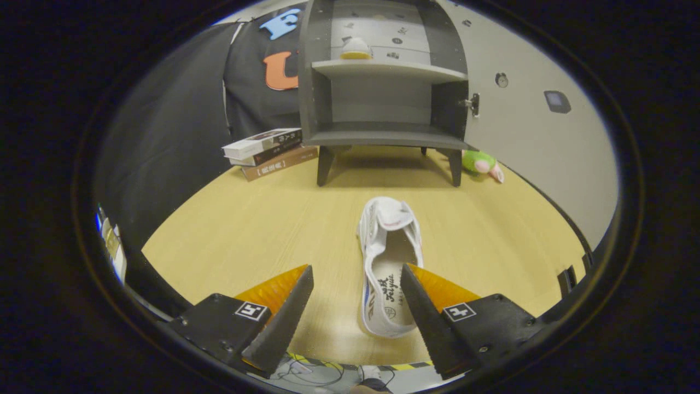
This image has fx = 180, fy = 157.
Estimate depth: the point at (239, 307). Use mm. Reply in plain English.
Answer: Relative to the camera, the point at (239, 307) sits at a depth of 58 millimeters.
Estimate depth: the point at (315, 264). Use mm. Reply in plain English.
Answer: Relative to the camera, the point at (315, 264) sits at a depth of 135 millimeters.
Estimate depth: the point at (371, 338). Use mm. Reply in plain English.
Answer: Relative to the camera, the point at (371, 338) sits at a depth of 86 millimeters.
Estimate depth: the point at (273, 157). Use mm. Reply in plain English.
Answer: Relative to the camera, the point at (273, 157) sits at a depth of 241 millimeters.
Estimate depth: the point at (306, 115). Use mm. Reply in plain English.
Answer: Relative to the camera, the point at (306, 115) sits at a depth of 147 millimeters.
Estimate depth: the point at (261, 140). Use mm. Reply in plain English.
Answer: Relative to the camera, the point at (261, 140) sits at a depth of 211 millimeters.
